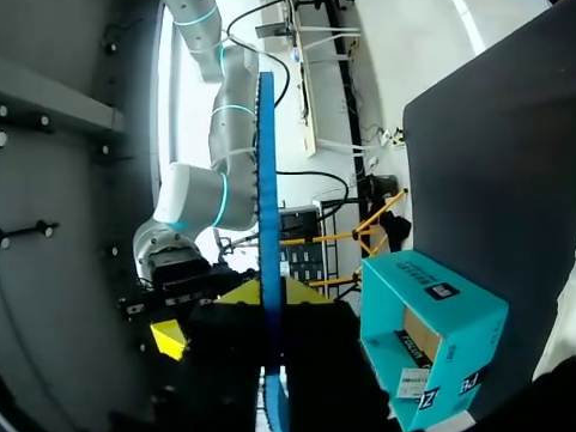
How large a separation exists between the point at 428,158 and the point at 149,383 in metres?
4.494

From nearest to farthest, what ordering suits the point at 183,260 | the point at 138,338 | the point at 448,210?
the point at 183,260, the point at 448,210, the point at 138,338

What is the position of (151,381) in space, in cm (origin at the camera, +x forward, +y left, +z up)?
(302.0, 212.3, -279.7)

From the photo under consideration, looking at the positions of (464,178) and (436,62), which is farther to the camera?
(436,62)

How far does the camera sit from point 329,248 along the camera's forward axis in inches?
126.34

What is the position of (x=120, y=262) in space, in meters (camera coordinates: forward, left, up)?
(2.898, 2.289, -0.715)

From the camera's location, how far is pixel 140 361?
288.9cm

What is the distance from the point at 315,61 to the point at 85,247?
3819 mm

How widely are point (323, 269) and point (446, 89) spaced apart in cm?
256.8

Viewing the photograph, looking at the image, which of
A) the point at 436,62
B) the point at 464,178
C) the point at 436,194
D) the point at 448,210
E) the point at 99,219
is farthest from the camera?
the point at 99,219

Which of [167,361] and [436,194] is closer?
[436,194]

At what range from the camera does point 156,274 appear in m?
0.226

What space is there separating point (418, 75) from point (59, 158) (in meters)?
3.546

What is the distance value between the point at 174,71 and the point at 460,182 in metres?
3.645

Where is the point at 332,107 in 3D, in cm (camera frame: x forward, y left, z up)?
(307.7, -60.4, 142.0)

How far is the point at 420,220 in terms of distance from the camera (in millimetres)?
604

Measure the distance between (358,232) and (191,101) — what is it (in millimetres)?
2653

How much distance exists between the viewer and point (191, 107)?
9.660 feet

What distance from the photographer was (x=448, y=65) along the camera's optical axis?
112.0cm

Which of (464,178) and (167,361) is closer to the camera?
(464,178)

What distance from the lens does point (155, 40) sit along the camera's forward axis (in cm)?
247.5

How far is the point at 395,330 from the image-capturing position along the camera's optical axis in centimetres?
70.4

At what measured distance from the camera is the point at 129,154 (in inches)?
109.05
